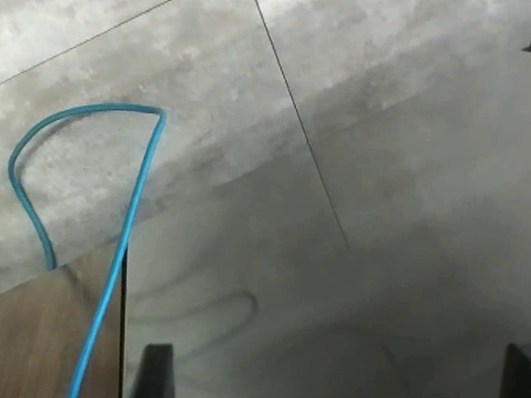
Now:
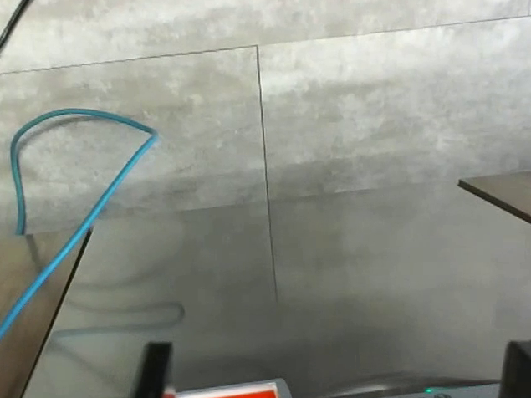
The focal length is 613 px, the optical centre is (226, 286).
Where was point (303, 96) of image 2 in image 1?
[314, 5]
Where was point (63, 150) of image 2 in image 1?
[66, 159]
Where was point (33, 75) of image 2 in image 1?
[5, 88]
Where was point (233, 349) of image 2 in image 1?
[356, 378]
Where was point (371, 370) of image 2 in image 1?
out of view
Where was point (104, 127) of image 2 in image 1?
[100, 119]
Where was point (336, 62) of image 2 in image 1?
out of view
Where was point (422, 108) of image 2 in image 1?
out of view
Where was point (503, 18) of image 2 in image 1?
out of view
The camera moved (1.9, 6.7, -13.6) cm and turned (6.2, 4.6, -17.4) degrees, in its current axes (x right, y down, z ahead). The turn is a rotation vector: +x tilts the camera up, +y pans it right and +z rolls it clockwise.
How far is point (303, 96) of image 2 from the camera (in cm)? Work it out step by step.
In image 1: (314, 5)
Lens distortion: small
Without the rotation = (314, 5) rotated by (-6.2, -4.6, 17.4) degrees = (328, 113)
Parallax in x = 328 - 303 = 25 px
Pixels from centre = 328 - 226 = 102 px
Depth = (focal length · move right - pixels from centre · move ahead) / parallax = (613 · 1.9 - 102 · (-13.6)) / 25 = (1164.7 - (-1387.2)) / 25 = 2551.9 / 25 = 102.1 cm
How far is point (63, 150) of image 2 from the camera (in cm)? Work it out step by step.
In image 1: (66, 159)
Lens distortion: small
Without the rotation = (66, 159) rotated by (-6.2, -4.6, 17.4) degrees = (53, 175)
Parallax in y = 175 - 150 = 25 px
Pixels from centre = 175 - 286 = -111 px
Depth = (focal length · move down - pixels from centre · move ahead) / parallax = (613 · 6.7 - (-111) · (-13.6)) / 25 = (4107.1 - 1509.6) / 25 = 2597.5 / 25 = 103.9 cm
